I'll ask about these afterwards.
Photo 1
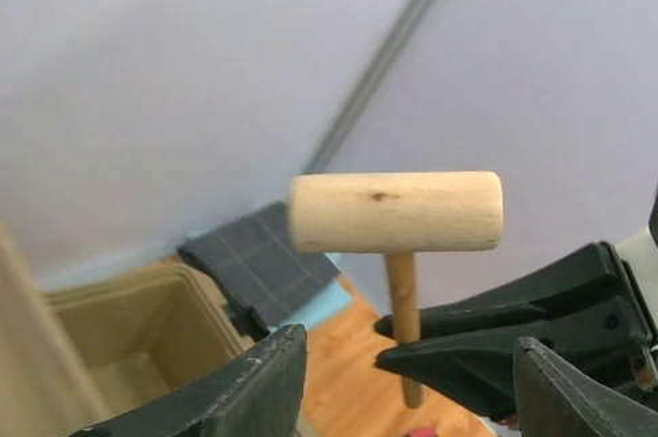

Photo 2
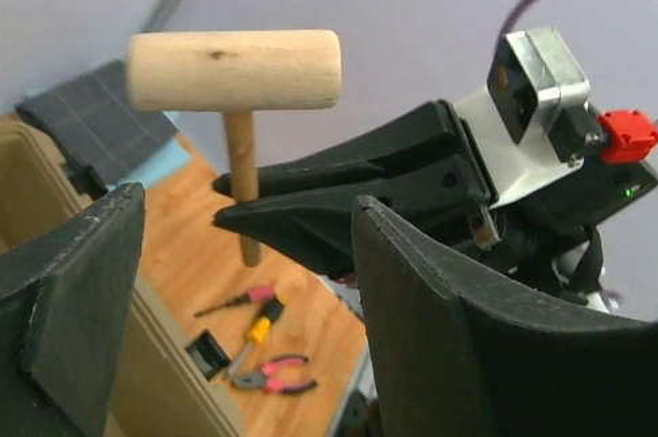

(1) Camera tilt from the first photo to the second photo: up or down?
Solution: down
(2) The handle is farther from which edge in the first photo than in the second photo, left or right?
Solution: left
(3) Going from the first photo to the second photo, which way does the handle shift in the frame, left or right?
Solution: left
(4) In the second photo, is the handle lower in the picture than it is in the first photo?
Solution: no
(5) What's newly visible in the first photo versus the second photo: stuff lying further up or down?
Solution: up
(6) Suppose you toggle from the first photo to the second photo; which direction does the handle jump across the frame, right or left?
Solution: left
